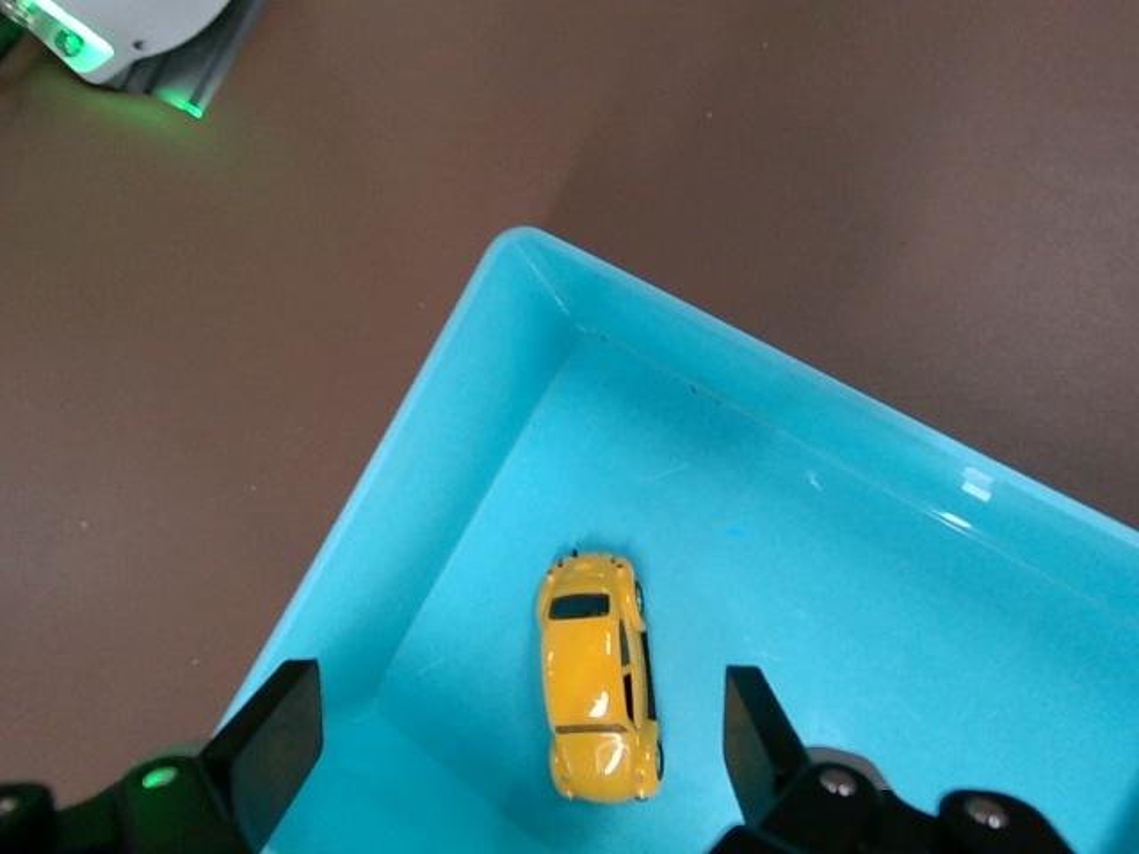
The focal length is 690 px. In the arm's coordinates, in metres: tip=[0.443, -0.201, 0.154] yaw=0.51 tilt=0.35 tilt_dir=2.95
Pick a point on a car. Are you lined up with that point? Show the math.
Car: pixel (607, 757)
Going straight down, the gripper lands at: (631, 600)
Gap right in the image ≈ -0.010 m
Gap up in the image ≈ -0.063 m
Image right, in the arm's axes = (cos(yaw), sin(yaw)) = (cos(0.51), sin(0.51)) = (0.873, 0.488)
Image up, in the arm's axes = (-sin(yaw), cos(yaw)) = (-0.488, 0.873)
Move = gap right × image right + gap up × image up = -0.010 × (0.873, 0.488) + (-0.063) × (-0.488, 0.873) = (0.022, -0.060) m
Goal = tip + move = (0.443, -0.201) + (0.022, -0.060) = (0.465, -0.261) m
Length of the move = √(0.022² + (-0.060)²) = 0.064 m
Lined up (within 0.02 m)? 0.064 ≥ 0.02, so no
